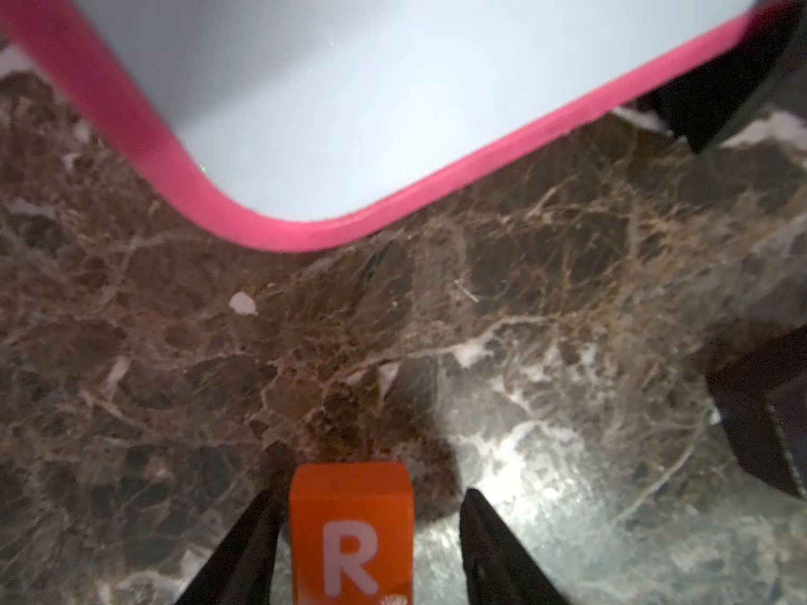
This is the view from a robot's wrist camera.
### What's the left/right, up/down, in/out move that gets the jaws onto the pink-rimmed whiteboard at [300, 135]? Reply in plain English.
1 centimetre left, 9 centimetres up and 1 centimetre back, relative to the hand.

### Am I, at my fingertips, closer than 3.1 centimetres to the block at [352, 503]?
Yes

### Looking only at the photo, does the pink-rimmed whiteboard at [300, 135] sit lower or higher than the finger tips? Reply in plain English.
The pink-rimmed whiteboard at [300, 135] is higher in the photo.

